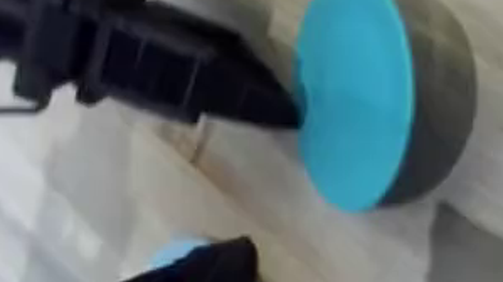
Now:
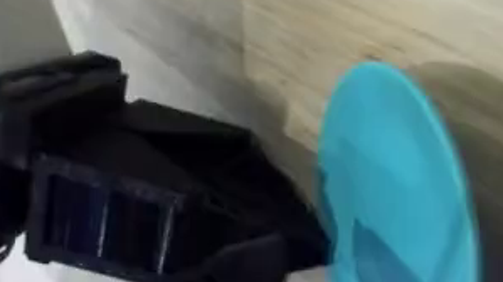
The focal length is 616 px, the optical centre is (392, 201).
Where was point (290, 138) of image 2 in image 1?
[272, 38]
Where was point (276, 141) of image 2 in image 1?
[261, 41]
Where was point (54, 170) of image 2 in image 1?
[115, 24]
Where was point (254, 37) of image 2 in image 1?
out of view
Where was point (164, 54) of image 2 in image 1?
out of view
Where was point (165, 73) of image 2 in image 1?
out of view
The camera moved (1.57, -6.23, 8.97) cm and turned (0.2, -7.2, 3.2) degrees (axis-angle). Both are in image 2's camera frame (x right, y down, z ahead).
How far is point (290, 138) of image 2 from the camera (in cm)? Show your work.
In image 1: (272, 38)
Lens distortion: small
Without the rotation = (272, 38) rotated by (-0.2, 7.2, -3.2) degrees = (342, 48)
Shift in y = 48 - 138 = -90 px
Pixels from centre = 48 - 201 = -153 px
Depth = (focal length × move down - pixels from centre × move ahead) / shift = (616 × (-6.23) - (-153) × 8.97) / (-90) = (-3837.68 - (-1372.41)) / (-90) = -2465.27 / (-90) = 27.4 cm
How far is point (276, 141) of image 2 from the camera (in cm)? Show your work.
In image 1: (261, 41)
Lens distortion: small
Without the rotation = (261, 41) rotated by (-0.2, 7.2, -3.2) degrees = (332, 52)
Shift in y = 52 - 141 = -89 px
Pixels from centre = 52 - 201 = -149 px
Depth = (focal length × move down - pixels from centre × move ahead) / shift = (616 × (-6.23) - (-149) × 8.97) / (-89) = (-3837.68 - (-1336.53)) / (-89) = -2501.15 / (-89) = 28.1 cm
